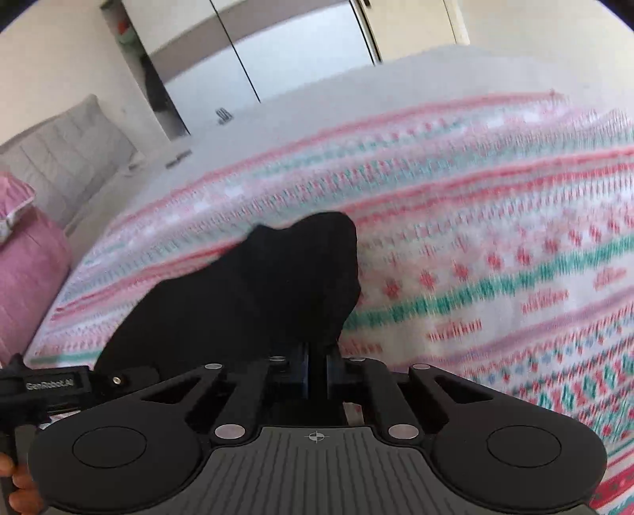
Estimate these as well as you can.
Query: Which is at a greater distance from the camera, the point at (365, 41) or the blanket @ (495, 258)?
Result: point at (365, 41)
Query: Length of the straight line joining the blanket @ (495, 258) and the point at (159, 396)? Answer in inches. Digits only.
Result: 9.2
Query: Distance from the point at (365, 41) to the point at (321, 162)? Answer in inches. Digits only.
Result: 72.4
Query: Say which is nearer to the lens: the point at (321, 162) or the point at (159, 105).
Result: point at (321, 162)
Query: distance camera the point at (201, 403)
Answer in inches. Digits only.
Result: 2.6
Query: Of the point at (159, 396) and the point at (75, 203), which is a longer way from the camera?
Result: point at (75, 203)
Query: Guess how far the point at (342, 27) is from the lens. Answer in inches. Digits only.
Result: 57.3
